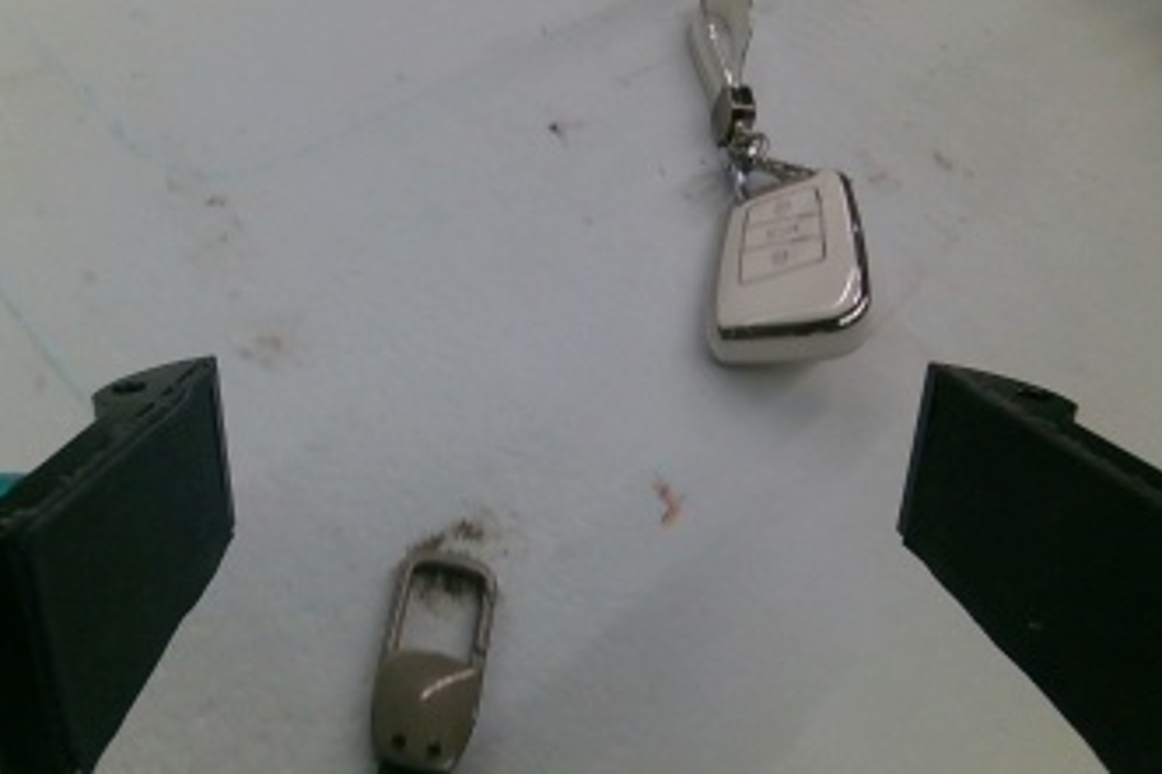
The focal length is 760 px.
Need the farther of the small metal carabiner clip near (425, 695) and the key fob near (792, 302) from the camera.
The key fob.
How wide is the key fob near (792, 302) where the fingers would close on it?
About 37 mm.
